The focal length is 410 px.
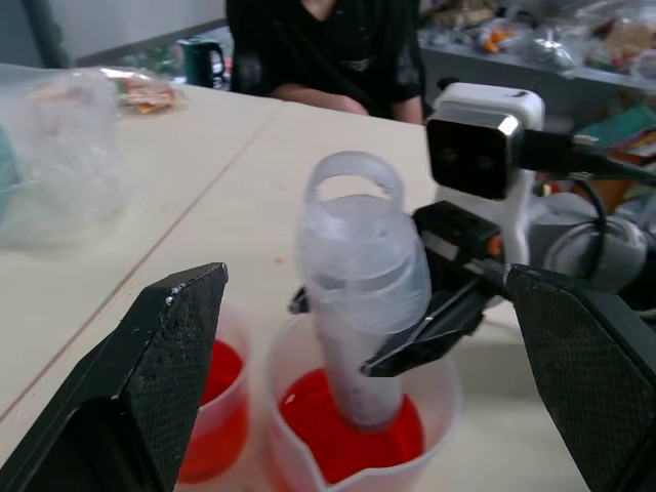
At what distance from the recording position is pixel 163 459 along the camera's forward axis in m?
0.066

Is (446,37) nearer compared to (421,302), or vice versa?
(421,302)

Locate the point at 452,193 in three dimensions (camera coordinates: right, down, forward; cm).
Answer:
(6.8, -3.0, 21.6)

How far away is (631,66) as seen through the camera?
1.158 m

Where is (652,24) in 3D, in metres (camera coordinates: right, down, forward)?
(0.901, -0.620, 1.097)

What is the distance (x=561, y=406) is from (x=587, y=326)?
2.0 centimetres

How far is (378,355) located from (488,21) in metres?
1.461

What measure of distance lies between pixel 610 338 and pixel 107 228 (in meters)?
0.428

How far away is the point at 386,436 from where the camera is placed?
8.85 inches

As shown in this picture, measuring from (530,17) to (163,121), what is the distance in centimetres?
128.9

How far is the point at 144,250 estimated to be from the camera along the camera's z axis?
385 millimetres

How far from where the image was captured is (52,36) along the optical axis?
855 millimetres

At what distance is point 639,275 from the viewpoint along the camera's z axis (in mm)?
256

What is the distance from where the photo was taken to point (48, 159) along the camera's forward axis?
1.366 ft

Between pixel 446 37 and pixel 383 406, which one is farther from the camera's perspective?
pixel 446 37

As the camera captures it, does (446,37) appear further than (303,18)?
Yes

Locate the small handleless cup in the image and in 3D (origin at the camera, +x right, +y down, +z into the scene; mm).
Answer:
(217, 406), at (-50, 74, 191)

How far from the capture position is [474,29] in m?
1.275

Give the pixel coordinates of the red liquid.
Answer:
(342, 440)
